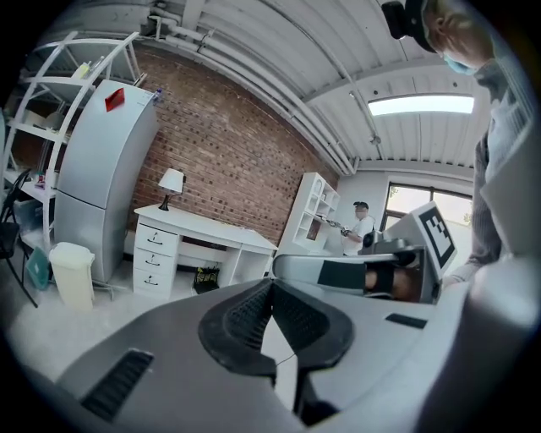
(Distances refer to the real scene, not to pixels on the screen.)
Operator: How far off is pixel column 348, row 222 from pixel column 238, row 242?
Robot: The 3D distance between pixel column 238, row 242 and pixel column 348, row 222 comes to 2.480 meters.
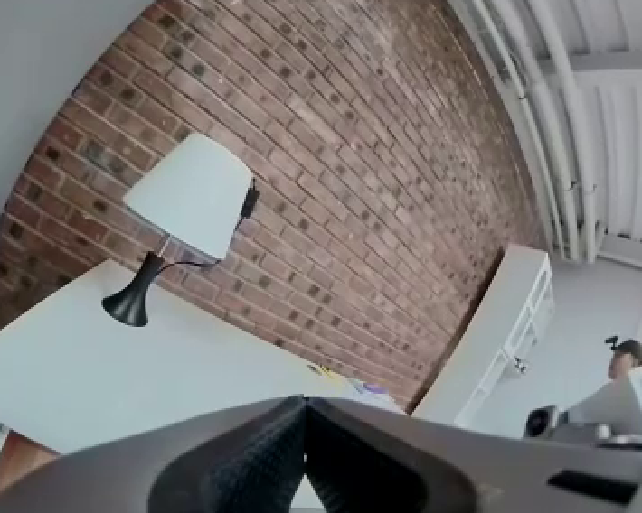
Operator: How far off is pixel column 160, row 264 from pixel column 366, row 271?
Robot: The 3D distance between pixel column 366, row 271 and pixel column 160, row 264 comes to 0.836 meters.
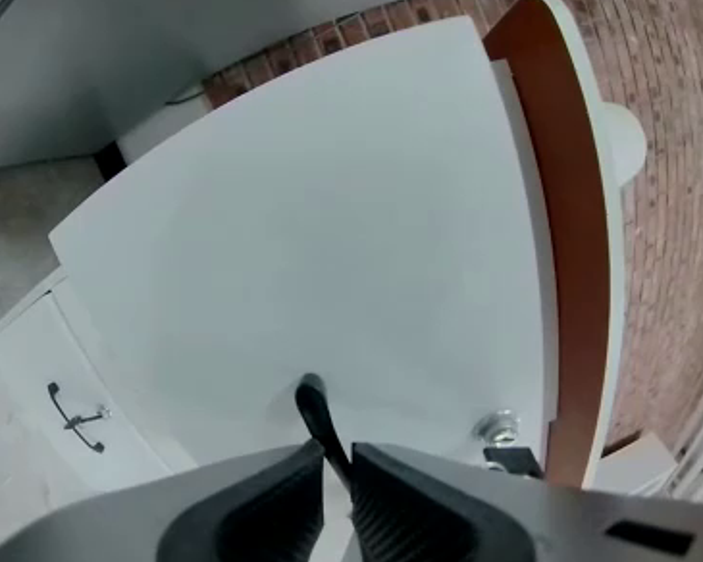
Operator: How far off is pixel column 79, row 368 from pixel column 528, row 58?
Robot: The 3D distance between pixel column 528, row 58 and pixel column 79, row 368 comes to 0.483 meters.
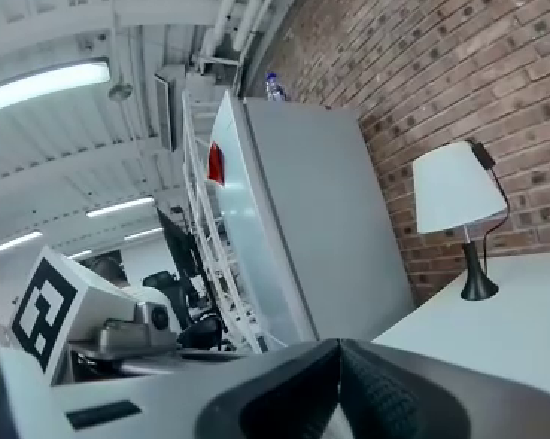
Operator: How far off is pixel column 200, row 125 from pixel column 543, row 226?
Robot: The 3D distance between pixel column 543, row 226 and pixel column 200, row 125 comes to 1.719 meters.
